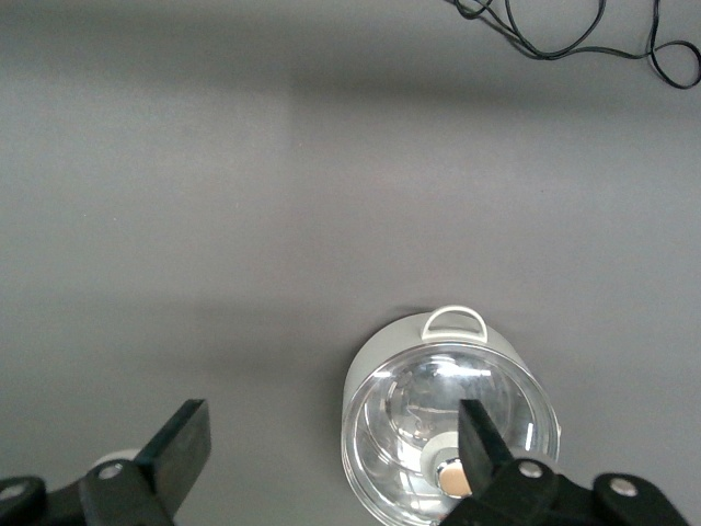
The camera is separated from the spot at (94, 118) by 56.2 centimetres.
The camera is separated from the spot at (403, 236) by 56.8 centimetres.
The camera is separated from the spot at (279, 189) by 56.5 centimetres.
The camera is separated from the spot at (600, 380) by 58.5 centimetres.
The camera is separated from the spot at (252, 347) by 59.9 centimetres.
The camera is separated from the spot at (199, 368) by 60.7 centimetres.
